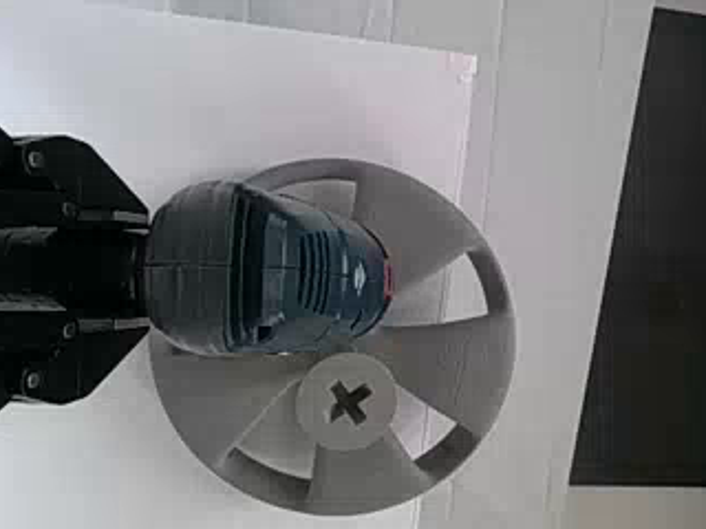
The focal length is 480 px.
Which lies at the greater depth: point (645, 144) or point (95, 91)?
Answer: point (645, 144)
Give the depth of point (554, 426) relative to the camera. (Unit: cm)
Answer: 115.5
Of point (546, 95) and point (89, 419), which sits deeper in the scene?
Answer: point (546, 95)
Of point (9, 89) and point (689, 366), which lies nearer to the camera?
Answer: point (9, 89)
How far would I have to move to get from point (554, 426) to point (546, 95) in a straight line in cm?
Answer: 76.8
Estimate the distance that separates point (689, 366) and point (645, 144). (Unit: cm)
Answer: 60.6
